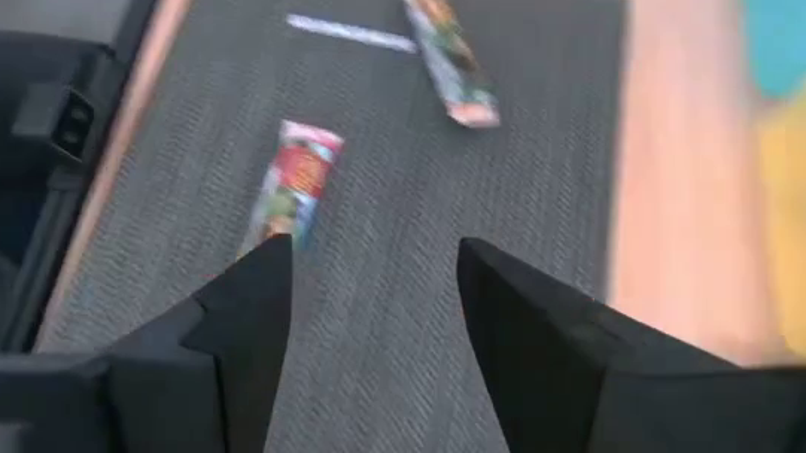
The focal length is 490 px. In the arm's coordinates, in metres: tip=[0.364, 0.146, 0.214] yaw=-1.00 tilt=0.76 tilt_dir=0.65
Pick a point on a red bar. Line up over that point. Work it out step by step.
Red bar: pixel (295, 185)
Where the gripper would land: (374, 342)
Gap right in the picture ≈ -0.049 m
Gap up in the picture ≈ 0.097 m
Picture right, in the arm's axes = (cos(yaw), sin(yaw)) = (cos(-1.00), sin(-1.00)) = (0.540, -0.841)
Picture up, in the arm's axes = (-sin(yaw), cos(yaw)) = (0.841, 0.540)
Move = gap right · picture right + gap up · picture up = -0.049 · (0.540, -0.841) + 0.097 · (0.841, 0.540) = (0.055, 0.094) m
Target = tip + move = (0.364, 0.146) + (0.055, 0.094) = (0.419, 0.240) m
Length of the move = √(0.055² + 0.094²) = 0.109 m
Lined up before the move (within 0.02 m)? 0.109 ≥ 0.02, so no
